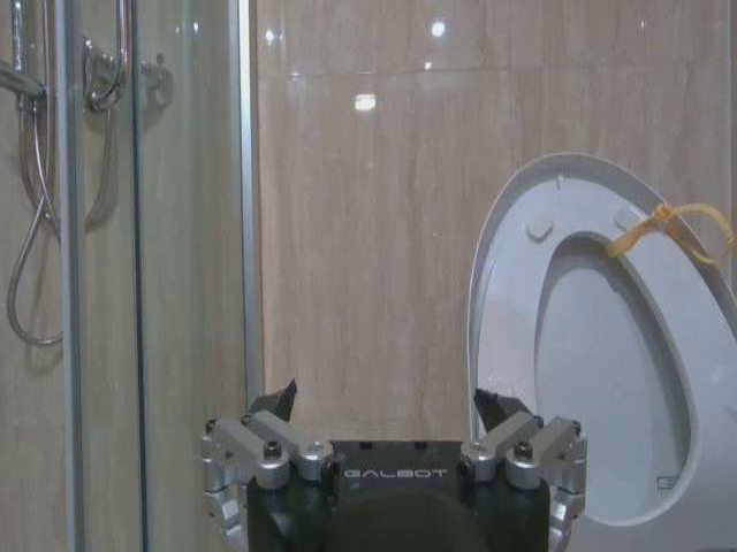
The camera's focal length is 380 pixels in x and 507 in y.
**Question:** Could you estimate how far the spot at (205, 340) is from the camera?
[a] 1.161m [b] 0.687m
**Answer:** [b]

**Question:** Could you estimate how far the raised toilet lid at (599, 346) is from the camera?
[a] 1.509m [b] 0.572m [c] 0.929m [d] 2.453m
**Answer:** [b]

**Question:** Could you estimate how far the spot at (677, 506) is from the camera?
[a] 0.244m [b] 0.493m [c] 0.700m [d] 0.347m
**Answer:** [b]

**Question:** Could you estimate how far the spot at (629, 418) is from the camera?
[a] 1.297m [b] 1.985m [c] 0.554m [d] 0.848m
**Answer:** [c]

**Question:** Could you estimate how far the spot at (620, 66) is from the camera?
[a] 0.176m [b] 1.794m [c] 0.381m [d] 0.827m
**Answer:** [d]

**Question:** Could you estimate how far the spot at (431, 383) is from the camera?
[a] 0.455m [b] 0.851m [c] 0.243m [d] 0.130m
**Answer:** [b]

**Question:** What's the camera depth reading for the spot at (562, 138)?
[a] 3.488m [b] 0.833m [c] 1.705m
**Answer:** [b]

